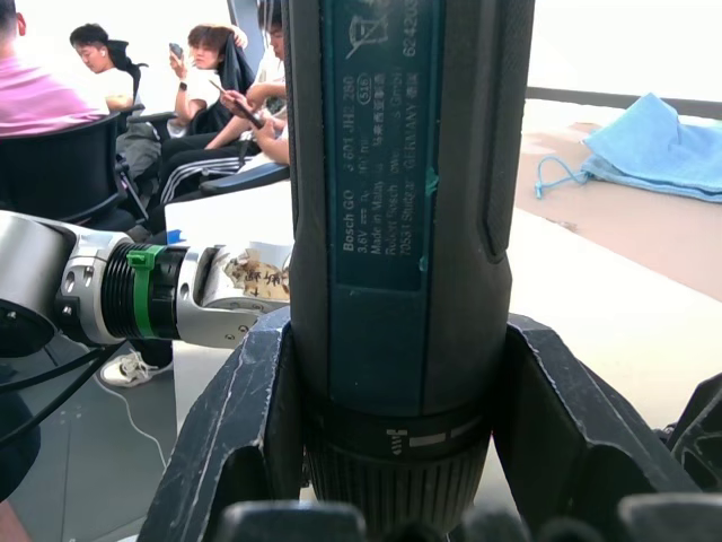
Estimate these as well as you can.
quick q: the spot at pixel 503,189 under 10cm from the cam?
Yes
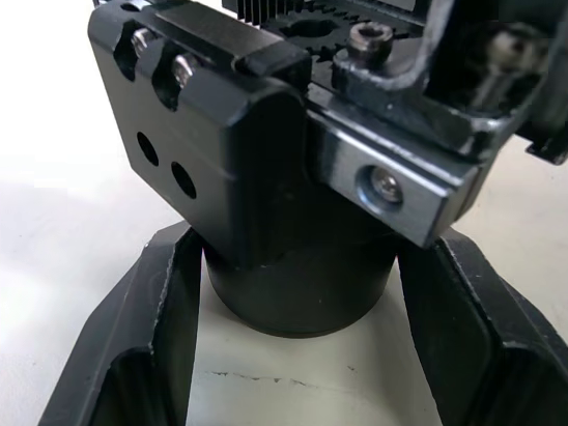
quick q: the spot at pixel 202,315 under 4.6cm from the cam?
No
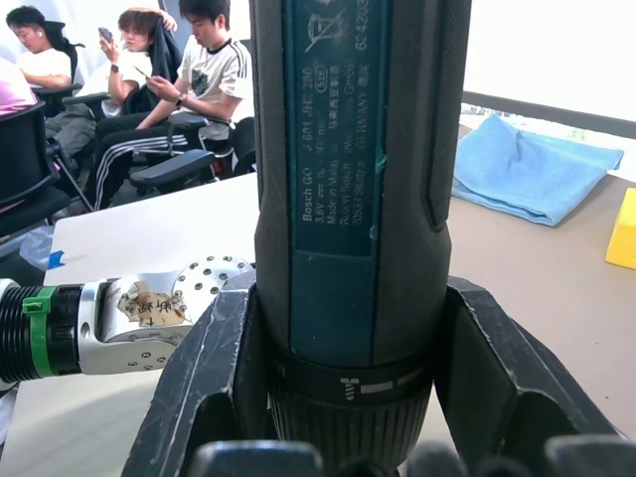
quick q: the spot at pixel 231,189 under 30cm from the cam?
No
